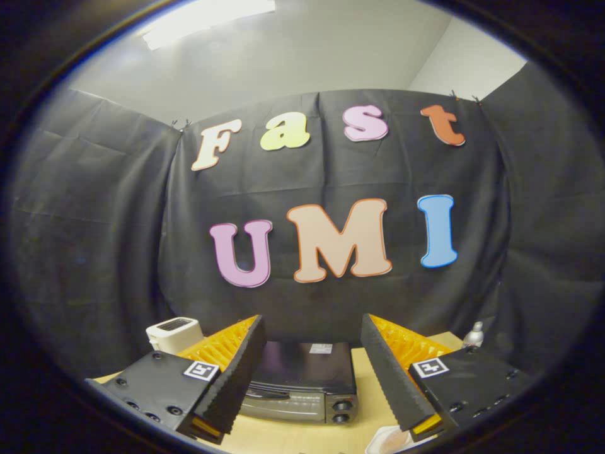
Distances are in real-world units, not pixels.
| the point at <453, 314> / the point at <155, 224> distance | 1452 mm |
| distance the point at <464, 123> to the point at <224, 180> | 1219 mm |
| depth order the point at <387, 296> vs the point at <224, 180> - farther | the point at <224, 180> |
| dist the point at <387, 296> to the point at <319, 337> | 322 mm |
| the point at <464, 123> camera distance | 657 mm |
